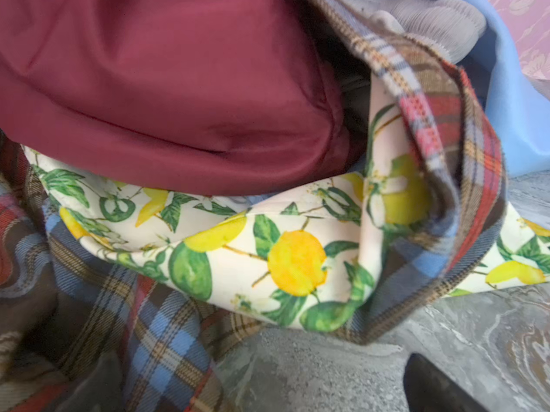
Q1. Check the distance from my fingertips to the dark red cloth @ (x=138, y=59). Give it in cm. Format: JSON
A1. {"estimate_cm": 11.7}

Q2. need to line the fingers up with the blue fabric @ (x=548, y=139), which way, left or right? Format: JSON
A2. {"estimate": "right"}

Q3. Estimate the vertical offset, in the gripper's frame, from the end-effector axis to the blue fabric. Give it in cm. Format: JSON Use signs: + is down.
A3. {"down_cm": -3.7}

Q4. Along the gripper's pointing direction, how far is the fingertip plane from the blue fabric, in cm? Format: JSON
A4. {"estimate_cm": 12.2}

